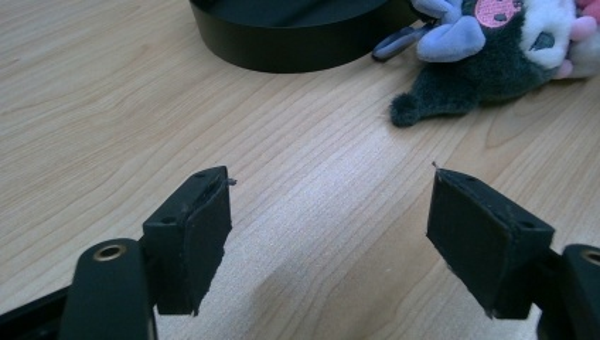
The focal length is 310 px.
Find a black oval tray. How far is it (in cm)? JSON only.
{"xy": [272, 36], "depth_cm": 17.8}
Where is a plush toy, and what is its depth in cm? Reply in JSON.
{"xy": [497, 48], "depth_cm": 14.0}
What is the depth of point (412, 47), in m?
0.20
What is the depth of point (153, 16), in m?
0.25
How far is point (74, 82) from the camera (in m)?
0.20
